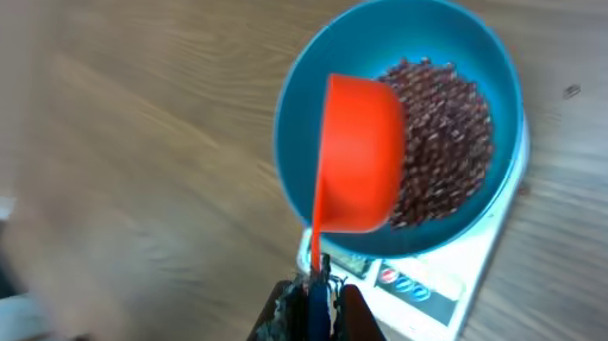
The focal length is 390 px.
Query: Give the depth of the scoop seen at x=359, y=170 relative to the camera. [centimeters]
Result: 13 centimeters.
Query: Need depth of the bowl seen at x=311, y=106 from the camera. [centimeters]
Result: 30 centimeters.
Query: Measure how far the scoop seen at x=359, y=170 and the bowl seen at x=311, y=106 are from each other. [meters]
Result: 0.18 meters.
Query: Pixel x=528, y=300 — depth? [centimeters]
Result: 27 centimeters.
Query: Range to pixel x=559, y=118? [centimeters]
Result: 27 centimeters.
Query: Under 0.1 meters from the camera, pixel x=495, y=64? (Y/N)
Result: N.
